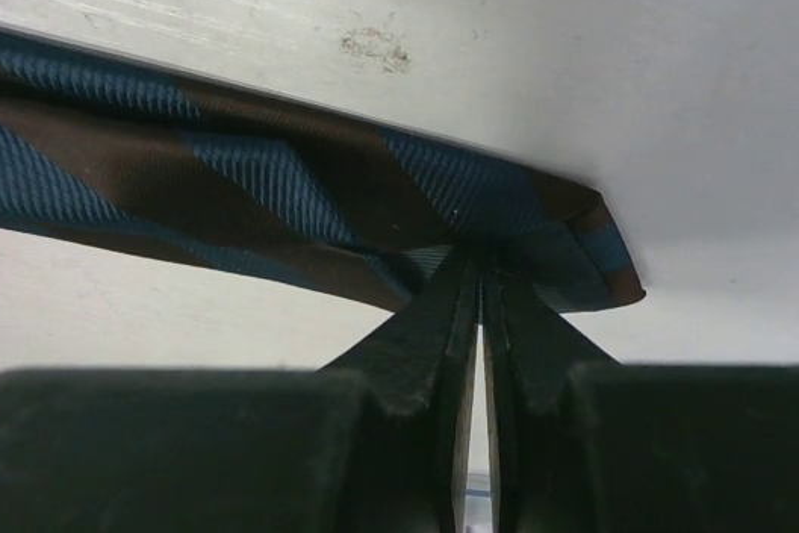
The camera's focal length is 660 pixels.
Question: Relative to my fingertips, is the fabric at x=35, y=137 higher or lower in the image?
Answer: higher

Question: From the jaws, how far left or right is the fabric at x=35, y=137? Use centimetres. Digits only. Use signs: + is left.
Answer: +7.3

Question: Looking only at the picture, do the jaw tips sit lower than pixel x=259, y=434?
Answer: no

